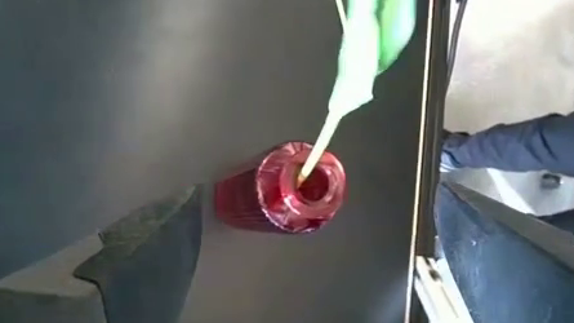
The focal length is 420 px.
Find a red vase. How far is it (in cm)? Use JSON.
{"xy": [262, 203], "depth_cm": 22.0}
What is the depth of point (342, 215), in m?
0.36
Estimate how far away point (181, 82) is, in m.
0.33
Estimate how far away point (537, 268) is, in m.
0.07
